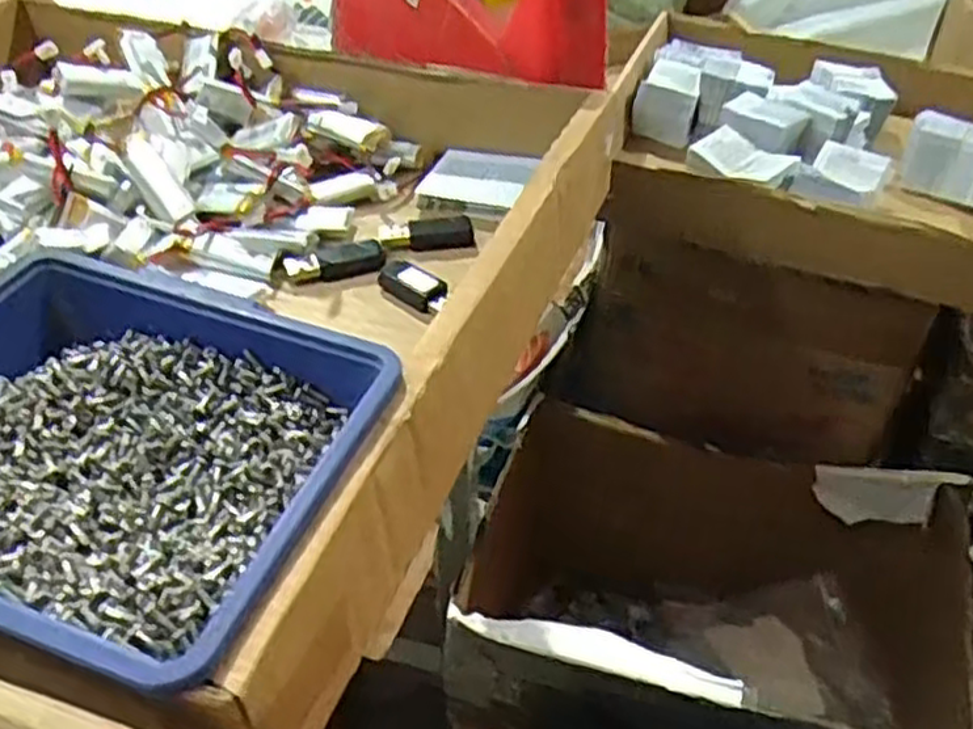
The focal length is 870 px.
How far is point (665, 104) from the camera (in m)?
0.807
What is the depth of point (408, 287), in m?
0.380
